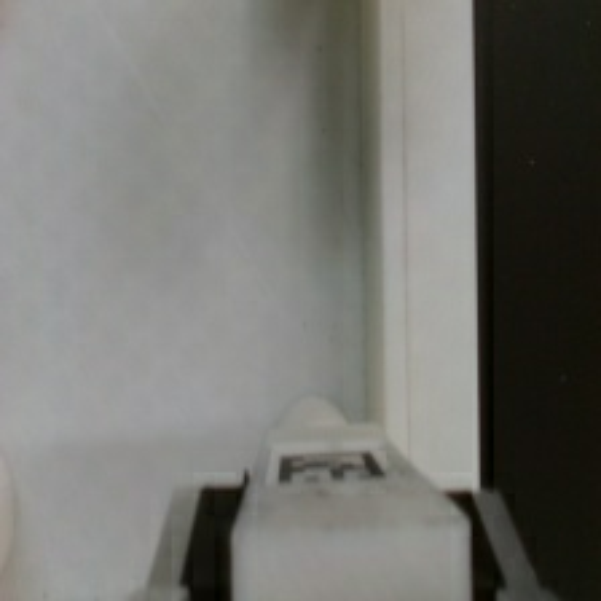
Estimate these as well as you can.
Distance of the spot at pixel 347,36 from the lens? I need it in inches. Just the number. 5.7
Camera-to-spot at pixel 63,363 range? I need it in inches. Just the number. 5.5
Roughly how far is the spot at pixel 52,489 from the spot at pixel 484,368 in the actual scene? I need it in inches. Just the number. 5.9
